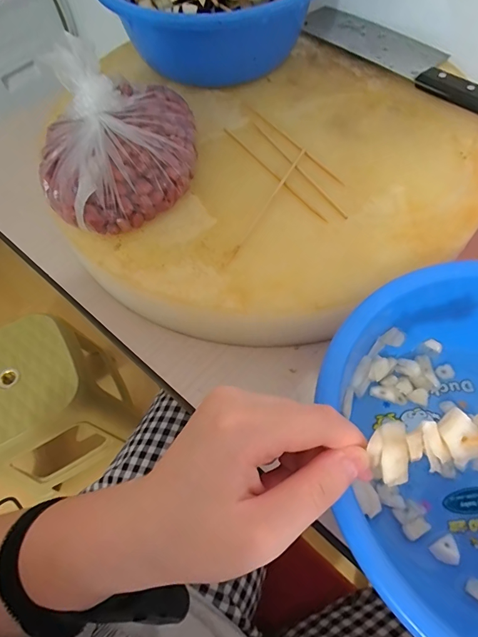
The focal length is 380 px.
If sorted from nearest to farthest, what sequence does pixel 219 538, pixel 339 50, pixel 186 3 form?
pixel 219 538, pixel 186 3, pixel 339 50

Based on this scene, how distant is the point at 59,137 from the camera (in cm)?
30.6

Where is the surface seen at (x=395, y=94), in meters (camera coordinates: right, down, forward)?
(0.155, -0.222, 0.377)

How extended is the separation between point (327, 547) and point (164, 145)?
916mm

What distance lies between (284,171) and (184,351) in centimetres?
17.4

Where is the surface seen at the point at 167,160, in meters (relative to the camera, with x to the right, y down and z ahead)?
(-0.056, -0.123, 0.298)

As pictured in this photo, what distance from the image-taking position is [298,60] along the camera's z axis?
0.407 m

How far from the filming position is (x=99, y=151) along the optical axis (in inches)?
11.38

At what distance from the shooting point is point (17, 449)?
742 millimetres

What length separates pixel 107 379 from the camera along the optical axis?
1164 mm

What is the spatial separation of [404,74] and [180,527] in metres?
0.444

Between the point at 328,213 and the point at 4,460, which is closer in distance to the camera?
the point at 328,213

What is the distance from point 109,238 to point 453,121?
328 mm

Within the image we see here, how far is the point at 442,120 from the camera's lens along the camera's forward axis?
357mm

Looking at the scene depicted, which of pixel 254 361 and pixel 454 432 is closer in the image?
pixel 454 432

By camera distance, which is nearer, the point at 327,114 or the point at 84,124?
the point at 84,124

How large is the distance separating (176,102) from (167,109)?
16 mm

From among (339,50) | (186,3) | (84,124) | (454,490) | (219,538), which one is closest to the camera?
(219,538)

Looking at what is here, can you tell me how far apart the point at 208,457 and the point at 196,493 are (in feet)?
0.049

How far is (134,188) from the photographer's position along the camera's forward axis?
28.9cm

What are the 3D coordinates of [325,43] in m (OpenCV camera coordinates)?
(0.095, -0.304, 0.422)

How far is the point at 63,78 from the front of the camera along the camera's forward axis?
0.273 m

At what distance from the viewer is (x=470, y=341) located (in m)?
0.293
